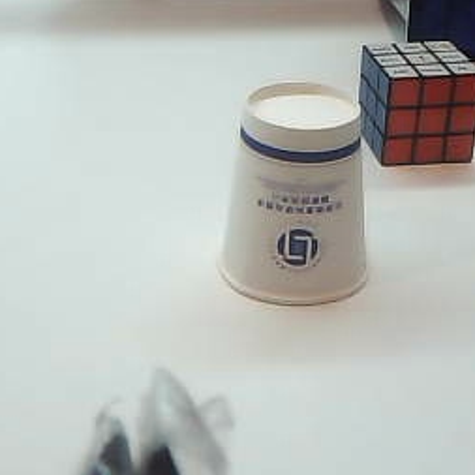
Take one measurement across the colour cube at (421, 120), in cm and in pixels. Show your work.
True size ≈ 7.3 cm
Edges: (421, 44), (421, 162)
Size in the image = 162 - 44 = 118 px
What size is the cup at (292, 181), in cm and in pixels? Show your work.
True size ≈ 9.9 cm
Edges: (292, 83), (292, 303)
Size in the image = 303 - 83 = 220 px
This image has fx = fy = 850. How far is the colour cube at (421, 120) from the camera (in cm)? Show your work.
Distance = focal length * true size / size in the image = 850 * 7.3 / 118 = 52.6 cm
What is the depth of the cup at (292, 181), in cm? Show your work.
Distance = focal length * true size / size in the image = 850 * 9.9 / 220 = 38.2 cm
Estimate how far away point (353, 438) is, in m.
0.315
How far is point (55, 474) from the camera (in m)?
0.298
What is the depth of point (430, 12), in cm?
65.6
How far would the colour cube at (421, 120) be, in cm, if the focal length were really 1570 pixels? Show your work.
Distance = focal length * true size / size in the image = 1570 * 7.3 / 118 = 97.1 cm
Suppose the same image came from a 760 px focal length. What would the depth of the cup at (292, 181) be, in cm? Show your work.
Distance = focal length * true size / size in the image = 760 * 9.9 / 220 = 34.2 cm
